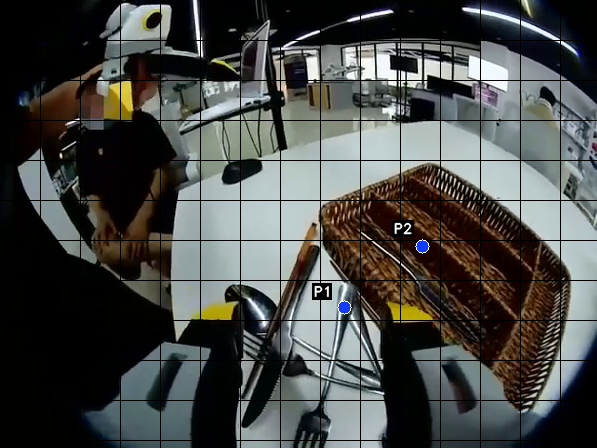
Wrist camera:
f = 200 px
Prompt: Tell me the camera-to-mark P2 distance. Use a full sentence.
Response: The distance from the camera to mark P2 is 199 mm.

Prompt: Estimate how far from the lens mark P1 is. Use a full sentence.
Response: Looking through the camera, mark P1 is about 186 mm away.

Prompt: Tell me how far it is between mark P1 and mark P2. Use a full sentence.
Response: Mark P1 and mark P2 sit about 111 mm from each other.

